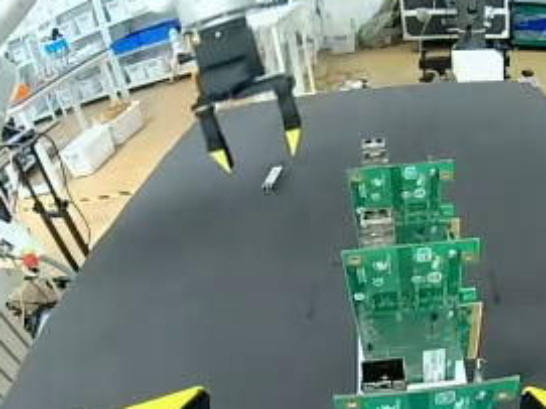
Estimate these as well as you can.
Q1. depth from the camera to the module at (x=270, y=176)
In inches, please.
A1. 22.4 inches

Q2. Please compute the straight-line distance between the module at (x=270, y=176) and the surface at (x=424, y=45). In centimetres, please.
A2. 315.2 centimetres

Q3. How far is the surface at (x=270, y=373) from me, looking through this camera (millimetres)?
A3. 321 millimetres

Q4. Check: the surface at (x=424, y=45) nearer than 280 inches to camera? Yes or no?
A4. yes

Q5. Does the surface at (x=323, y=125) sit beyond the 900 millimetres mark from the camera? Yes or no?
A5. no

